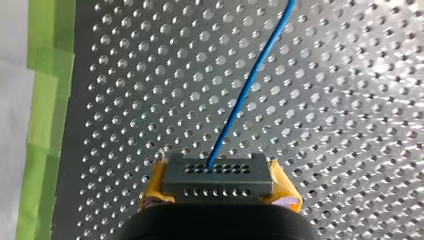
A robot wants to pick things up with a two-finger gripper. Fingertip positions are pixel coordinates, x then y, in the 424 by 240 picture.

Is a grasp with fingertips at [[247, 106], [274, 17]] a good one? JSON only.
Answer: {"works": true}

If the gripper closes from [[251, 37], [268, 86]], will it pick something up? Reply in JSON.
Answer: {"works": true}

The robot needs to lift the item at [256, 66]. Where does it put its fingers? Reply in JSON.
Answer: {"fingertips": [[243, 52], [273, 70]]}

